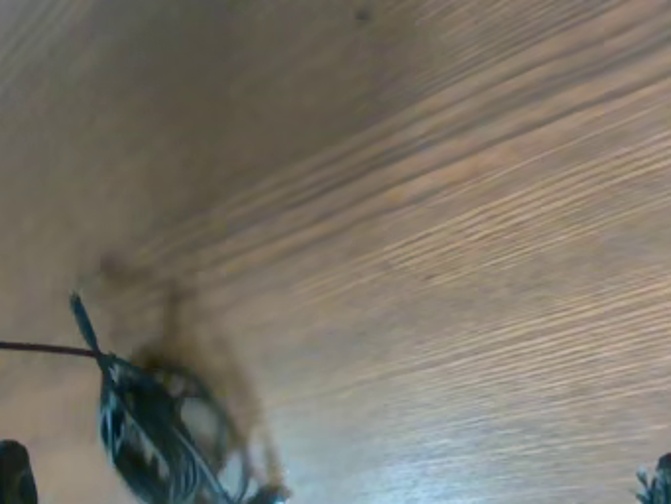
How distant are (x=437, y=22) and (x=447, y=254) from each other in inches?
3.60

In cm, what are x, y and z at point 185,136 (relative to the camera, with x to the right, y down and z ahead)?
(-7.5, -5.8, 32.3)

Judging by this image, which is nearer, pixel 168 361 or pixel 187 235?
pixel 187 235

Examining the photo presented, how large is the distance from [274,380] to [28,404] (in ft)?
0.748

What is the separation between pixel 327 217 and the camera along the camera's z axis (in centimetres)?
28.9

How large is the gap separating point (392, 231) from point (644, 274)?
0.328ft

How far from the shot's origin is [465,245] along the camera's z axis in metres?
0.258

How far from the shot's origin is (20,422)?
0.463 meters

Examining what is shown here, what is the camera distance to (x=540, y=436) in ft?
0.848

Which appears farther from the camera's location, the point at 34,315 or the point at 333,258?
the point at 34,315

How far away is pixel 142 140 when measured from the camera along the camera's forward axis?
339 mm

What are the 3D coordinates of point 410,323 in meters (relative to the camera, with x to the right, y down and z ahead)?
(0.033, 0.031, 0.279)

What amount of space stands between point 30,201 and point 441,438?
0.947 ft

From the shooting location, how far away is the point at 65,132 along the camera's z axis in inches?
14.57

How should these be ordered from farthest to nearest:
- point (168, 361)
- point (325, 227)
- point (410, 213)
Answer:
point (168, 361) → point (325, 227) → point (410, 213)

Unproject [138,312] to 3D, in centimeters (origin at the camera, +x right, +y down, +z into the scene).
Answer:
(-11.3, 3.5, 37.0)

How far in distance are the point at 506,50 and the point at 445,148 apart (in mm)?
43

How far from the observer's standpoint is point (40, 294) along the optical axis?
0.416 metres

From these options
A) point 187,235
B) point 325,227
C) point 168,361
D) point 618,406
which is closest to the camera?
point 618,406

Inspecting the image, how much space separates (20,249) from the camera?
0.418m

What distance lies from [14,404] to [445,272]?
355 mm

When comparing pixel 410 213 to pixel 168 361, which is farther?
pixel 168 361

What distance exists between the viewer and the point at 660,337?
227 millimetres
